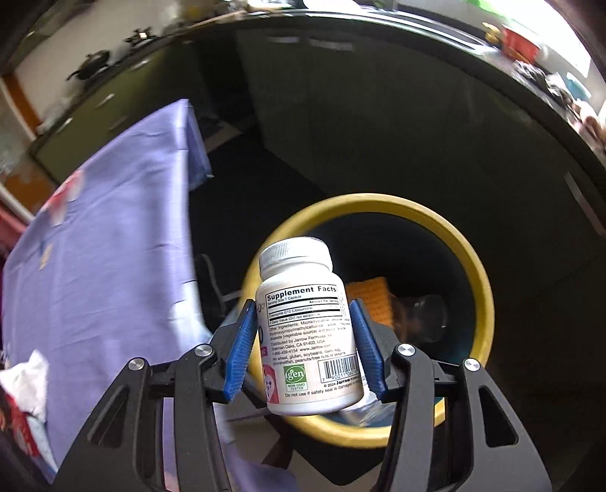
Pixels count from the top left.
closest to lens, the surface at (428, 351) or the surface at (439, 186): the surface at (428, 351)
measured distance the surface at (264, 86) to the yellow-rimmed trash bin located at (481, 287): 36 inches
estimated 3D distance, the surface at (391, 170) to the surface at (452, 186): 7 inches
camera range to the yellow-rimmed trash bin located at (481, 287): 7 inches
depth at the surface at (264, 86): 28 inches
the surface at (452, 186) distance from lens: 16 inches
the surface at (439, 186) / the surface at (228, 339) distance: 21 inches
